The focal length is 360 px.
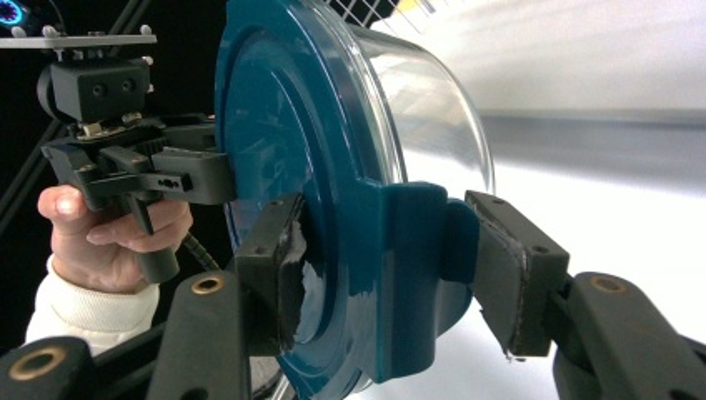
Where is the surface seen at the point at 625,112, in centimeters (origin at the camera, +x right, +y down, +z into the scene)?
(17.9, -5.8, 23.4)

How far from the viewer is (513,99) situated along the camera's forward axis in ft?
1.02

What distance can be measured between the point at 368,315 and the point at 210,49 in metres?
1.21

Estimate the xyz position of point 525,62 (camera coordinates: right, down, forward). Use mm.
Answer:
(154, -123, 318)

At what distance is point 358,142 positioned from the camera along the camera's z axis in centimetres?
8.3

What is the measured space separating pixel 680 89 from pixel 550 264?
22.7cm

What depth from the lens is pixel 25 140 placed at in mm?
898

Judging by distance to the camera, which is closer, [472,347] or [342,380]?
[342,380]

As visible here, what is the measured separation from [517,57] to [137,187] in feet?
1.06

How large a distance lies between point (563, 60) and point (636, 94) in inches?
2.84

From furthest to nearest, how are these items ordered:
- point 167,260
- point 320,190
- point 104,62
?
point 167,260
point 104,62
point 320,190

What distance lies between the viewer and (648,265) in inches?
7.82

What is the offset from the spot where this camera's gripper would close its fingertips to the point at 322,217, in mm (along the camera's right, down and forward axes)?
(-16, -4, -20)

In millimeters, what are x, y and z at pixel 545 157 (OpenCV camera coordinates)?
(149, -33, 276)

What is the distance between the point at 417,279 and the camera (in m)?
0.08

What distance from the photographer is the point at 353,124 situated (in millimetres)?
83

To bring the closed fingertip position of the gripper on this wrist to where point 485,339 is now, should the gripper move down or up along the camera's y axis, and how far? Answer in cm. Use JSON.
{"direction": "down", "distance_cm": 8.7}

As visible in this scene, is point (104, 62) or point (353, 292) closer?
point (353, 292)

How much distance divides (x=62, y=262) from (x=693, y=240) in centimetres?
39.7

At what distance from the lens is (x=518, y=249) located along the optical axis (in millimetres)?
72

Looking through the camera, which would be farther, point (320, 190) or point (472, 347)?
point (472, 347)

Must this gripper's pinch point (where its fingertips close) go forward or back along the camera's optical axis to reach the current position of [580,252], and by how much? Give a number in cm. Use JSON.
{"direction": "forward", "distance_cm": 11.5}

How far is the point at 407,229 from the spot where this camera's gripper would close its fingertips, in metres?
0.03

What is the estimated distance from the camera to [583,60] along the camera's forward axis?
0.27m

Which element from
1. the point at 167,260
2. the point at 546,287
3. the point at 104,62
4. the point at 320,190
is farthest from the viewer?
the point at 167,260

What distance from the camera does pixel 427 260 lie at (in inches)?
3.22

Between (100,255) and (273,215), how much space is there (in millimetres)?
239
